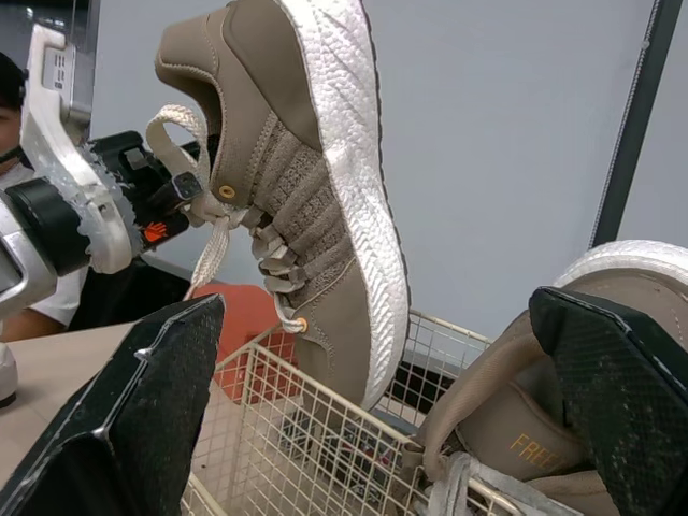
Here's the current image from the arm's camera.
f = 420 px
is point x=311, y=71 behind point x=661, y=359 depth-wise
Yes.
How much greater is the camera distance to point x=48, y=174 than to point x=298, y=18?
3.0 centimetres.
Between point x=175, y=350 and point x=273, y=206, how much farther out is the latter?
14.4 centimetres.
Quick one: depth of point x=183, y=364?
7.6 centimetres.
